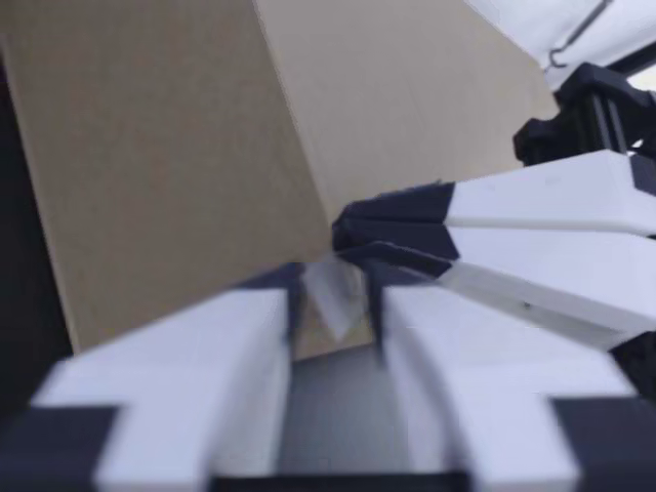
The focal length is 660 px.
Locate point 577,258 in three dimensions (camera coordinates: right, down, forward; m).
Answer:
(0.053, 0.004, 0.150)

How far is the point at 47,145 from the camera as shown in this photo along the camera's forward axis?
251 millimetres

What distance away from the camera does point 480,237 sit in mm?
154

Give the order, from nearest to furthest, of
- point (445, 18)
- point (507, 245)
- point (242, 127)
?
point (507, 245) → point (242, 127) → point (445, 18)

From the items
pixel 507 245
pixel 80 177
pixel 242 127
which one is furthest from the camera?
pixel 80 177

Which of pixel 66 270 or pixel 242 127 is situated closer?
pixel 242 127

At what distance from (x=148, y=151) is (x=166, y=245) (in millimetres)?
33

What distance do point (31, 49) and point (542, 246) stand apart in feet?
0.711

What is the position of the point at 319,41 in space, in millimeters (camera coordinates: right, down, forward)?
(-10, -66, 215)

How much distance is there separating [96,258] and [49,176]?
0.043 metres

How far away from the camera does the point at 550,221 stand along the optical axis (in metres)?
0.156

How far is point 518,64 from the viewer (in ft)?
1.496

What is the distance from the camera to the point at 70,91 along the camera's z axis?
0.800ft

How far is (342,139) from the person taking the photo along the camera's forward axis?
0.669 feet

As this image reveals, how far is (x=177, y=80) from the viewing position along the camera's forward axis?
211mm

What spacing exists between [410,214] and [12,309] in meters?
0.148

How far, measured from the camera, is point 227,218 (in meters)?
0.199

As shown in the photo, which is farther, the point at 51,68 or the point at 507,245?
the point at 51,68

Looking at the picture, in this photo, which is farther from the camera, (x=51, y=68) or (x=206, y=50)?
(x=51, y=68)

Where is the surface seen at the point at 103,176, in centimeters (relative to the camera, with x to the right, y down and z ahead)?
(-8.7, -2.3, 23.1)

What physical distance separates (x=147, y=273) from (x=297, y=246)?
0.062m

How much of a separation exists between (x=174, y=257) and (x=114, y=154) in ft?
0.156

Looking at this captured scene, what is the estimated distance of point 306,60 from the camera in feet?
0.668
